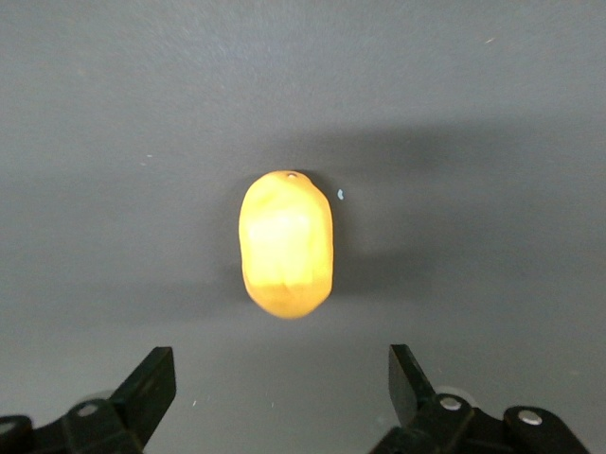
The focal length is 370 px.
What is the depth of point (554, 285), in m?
0.26
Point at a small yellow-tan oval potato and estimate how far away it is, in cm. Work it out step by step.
Location: (285, 213)
Opposite edges: (241, 246), (332, 242)
Span in the image = √((332 - 241)² + (246 - 242)²) = 91 px
Physical span ≈ 5.1 cm
Distance = focal length × physical span / span in the image = 370 × 5.1 / 91 = 20.7 cm
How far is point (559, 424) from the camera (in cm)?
9.6
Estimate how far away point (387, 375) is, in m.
0.29
